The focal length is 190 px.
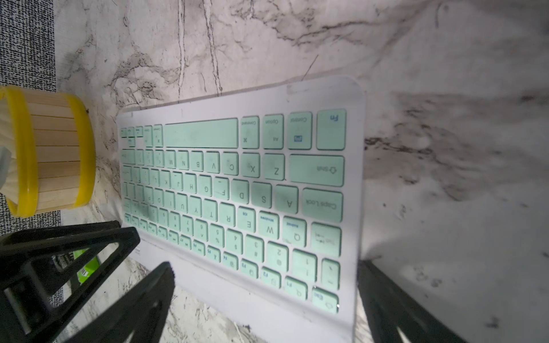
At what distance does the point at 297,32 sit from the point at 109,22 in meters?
0.241

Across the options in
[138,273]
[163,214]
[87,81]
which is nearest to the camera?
[163,214]

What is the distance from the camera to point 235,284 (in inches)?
5.16

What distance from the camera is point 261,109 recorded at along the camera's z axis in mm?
111

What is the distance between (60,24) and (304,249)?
19.04 inches

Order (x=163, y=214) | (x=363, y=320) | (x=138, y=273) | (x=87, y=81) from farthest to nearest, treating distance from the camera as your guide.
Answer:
(x=87, y=81), (x=138, y=273), (x=163, y=214), (x=363, y=320)

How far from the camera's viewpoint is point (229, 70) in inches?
4.95

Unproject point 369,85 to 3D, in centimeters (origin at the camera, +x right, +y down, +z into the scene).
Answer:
(4.3, -3.3, 8.2)

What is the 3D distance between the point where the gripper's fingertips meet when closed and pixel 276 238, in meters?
0.020

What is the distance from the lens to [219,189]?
0.132m

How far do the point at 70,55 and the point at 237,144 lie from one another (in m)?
0.361

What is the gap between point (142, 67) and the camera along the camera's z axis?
182 mm

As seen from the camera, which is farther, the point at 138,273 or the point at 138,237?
the point at 138,273

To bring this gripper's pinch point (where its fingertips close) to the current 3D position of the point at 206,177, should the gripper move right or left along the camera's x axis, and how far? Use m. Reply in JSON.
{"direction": "left", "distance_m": 0.045}

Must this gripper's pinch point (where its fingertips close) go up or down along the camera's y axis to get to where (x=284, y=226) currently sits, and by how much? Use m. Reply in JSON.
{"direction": "up", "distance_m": 0.020}

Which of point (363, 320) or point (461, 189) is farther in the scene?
point (363, 320)

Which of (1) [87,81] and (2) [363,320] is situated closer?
(2) [363,320]

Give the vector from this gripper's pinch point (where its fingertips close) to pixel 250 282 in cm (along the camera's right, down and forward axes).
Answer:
(-1.3, 1.9, 2.9)

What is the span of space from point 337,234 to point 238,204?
62 millimetres

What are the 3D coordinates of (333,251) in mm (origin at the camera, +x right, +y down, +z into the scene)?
(32, 38, 94)

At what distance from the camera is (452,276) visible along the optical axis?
71mm

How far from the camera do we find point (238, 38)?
12.1cm

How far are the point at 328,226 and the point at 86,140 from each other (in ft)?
1.059

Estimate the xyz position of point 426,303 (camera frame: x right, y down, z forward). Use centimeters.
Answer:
(6.3, 5.0, 7.6)

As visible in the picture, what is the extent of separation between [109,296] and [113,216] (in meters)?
0.105

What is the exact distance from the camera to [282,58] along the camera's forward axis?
0.105 metres

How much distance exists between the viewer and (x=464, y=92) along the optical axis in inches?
2.64
